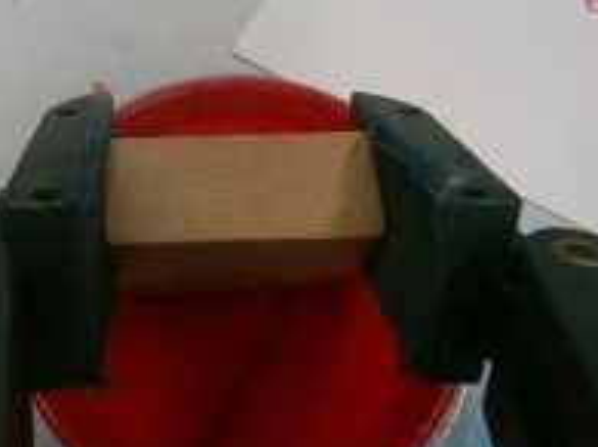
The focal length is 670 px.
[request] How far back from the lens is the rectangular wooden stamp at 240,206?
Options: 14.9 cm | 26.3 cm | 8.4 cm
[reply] 8.4 cm
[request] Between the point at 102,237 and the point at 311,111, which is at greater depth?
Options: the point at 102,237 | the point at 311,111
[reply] the point at 311,111
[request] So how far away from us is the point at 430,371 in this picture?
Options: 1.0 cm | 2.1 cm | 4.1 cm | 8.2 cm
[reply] 8.2 cm
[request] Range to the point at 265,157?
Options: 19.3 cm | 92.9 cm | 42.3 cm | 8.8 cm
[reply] 8.8 cm
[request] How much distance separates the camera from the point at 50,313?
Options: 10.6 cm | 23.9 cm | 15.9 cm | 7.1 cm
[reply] 7.1 cm
